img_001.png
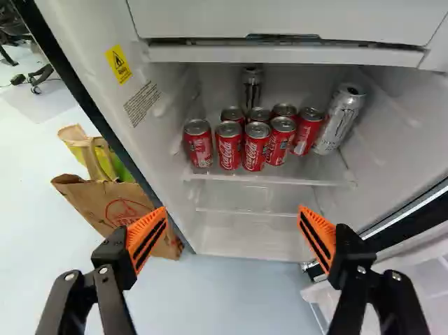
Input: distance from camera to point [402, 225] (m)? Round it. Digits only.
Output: 0.27
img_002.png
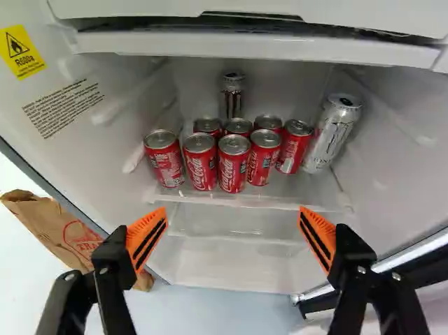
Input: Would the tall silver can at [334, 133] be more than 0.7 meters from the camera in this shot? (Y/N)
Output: N
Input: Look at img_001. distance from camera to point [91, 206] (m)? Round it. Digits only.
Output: 0.52
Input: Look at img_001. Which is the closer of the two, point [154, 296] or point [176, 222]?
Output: point [176, 222]
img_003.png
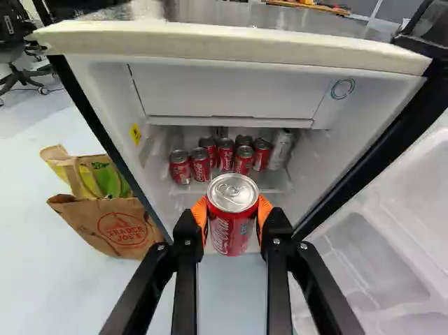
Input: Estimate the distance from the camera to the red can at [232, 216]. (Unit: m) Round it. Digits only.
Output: 0.15
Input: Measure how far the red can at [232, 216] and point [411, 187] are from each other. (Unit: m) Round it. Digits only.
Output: 0.25
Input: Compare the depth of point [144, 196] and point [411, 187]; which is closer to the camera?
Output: point [411, 187]
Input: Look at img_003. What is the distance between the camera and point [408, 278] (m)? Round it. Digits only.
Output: 0.22
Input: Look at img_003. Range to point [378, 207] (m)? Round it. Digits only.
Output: 0.25
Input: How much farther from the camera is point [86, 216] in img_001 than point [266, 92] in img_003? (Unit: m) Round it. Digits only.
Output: 0.26
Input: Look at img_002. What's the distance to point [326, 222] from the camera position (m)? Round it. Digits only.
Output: 0.15
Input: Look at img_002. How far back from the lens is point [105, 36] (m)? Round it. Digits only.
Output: 0.15
